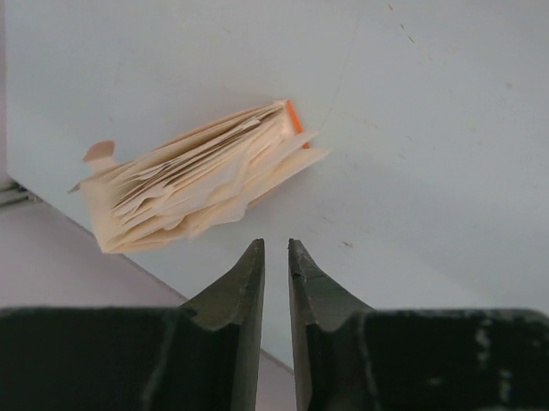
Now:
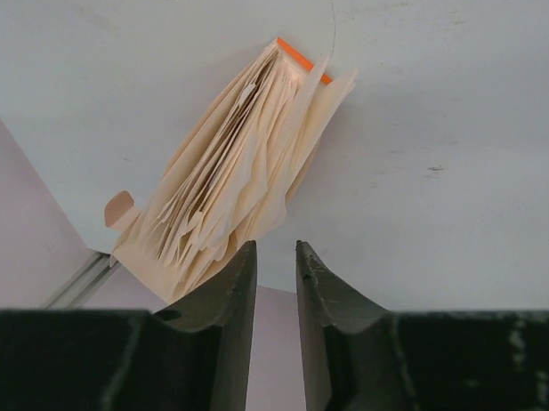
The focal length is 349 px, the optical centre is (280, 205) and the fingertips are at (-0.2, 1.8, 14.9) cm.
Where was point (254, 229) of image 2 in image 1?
[212, 217]
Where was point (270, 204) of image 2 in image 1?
[233, 205]
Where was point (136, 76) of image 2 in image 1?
[164, 63]
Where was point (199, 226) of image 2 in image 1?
[167, 196]
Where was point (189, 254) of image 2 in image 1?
[144, 215]
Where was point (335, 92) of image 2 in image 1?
[309, 156]
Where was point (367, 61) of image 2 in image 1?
[338, 149]
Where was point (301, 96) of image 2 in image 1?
[284, 146]
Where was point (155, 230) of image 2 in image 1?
[128, 183]
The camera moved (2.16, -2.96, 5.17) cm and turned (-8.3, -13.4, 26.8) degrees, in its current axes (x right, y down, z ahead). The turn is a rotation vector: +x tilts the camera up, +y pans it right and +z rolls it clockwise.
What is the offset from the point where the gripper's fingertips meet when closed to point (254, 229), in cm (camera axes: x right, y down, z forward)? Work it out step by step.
Match in image 1: (212, 217)
Lens distortion: small
Corrected for the turn = (212, 217) rotated by (8.3, 13.4, -26.8) degrees = (293, 178)
Parallax in y = 178 - 229 = -51 px
Pixels from centre = 178 - 205 = -27 px
Depth = (focal length * move down - pixels from centre * move ahead) / parallax = (349 * (-2.96) - (-27) * 5.17) / (-51) = (-1033.04 - (-139.59)) / (-51) = -893.45 / (-51) = 17.5 cm
Right of the camera = (x - centre x) * depth / focal length = (254 - 280) * 17.5 / 349 = -1.3 cm
Down from the camera = (y - centre y) * depth / focal length = (229 - 205) * 17.5 / 349 = 1.2 cm
From the fingertips = (right, down, depth) - fingertips = (-1.3, 1.2, 17.5) - (-0.2, 1.8, 14.9) = (-1.1, -0.6, 2.6) cm
Between the fingers? no
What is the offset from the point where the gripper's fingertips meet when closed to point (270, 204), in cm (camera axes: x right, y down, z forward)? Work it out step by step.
Match in image 1: (233, 205)
Lens distortion: small
Corrected for the turn = (233, 205) rotated by (8.3, 13.4, -26.8) degrees = (305, 158)
Parallax in y = 158 - 204 = -46 px
Pixels from centre = 158 - 205 = -47 px
Depth = (focal length * move down - pixels from centre * move ahead) / parallax = (349 * (-2.96) - (-47) * 5.17) / (-46) = (-1033.04 - (-242.99)) / (-46) = -790.05 / (-46) = 17.2 cm
Right of the camera = (x - centre x) * depth / focal length = (270 - 280) * 17.2 / 349 = -0.5 cm
Down from the camera = (y - centre y) * depth / focal length = (204 - 205) * 17.2 / 349 = 0.0 cm
From the fingertips = (right, down, depth) - fingertips = (-0.5, 0.0, 17.2) - (-0.2, 1.8, 14.9) = (-0.3, -1.8, 2.3) cm
Between the fingers? no
